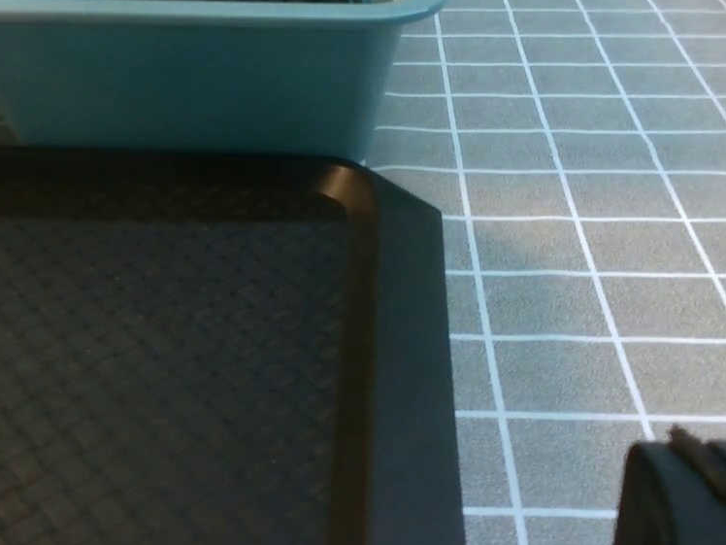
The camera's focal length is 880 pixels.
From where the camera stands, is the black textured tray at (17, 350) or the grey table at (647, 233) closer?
the black textured tray
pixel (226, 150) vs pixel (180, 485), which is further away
pixel (226, 150)
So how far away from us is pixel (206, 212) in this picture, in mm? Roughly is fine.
around 405 millimeters
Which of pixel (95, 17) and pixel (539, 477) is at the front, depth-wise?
pixel (539, 477)
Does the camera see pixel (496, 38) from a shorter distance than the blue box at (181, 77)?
no
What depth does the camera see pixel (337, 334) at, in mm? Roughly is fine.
around 341 millimeters
